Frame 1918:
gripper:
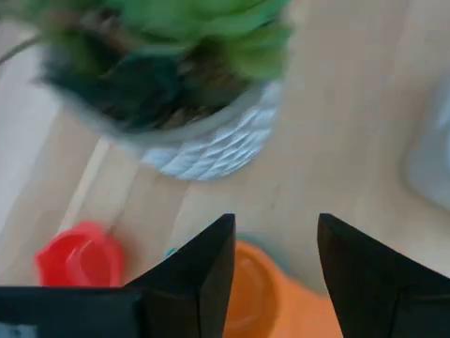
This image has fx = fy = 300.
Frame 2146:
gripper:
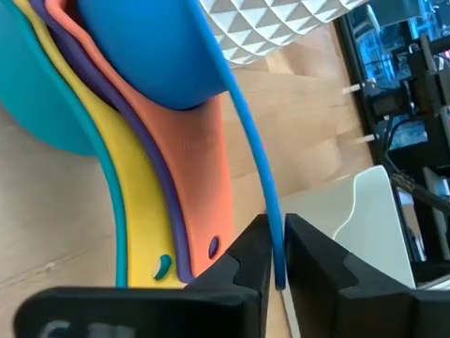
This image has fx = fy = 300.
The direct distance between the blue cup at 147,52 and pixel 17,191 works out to 84 millimetres.
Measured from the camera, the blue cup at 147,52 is 91 millimetres away.
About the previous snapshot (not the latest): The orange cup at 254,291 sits 199 millimetres from the camera.
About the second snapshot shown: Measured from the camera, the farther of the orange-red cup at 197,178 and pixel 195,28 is the orange-red cup at 197,178.
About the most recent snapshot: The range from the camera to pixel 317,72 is 464 millimetres.
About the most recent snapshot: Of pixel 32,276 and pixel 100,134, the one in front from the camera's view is pixel 100,134.
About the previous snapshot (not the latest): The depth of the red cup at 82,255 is 257 millimetres.
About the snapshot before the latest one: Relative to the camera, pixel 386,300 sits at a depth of 60 millimetres.
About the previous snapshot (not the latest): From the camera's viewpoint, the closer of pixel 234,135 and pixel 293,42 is pixel 234,135.
